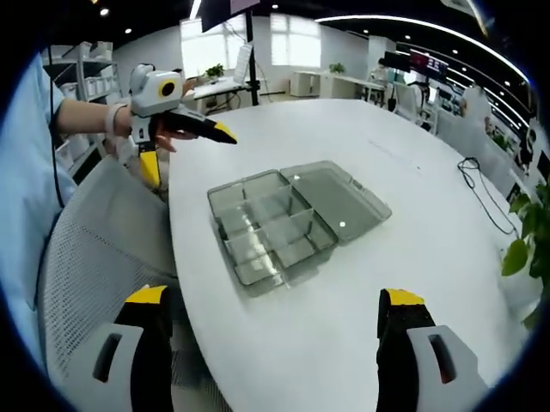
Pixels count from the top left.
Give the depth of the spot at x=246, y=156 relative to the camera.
0.413 m
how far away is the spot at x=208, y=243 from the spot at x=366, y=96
4.134 m
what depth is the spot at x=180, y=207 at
0.302 m
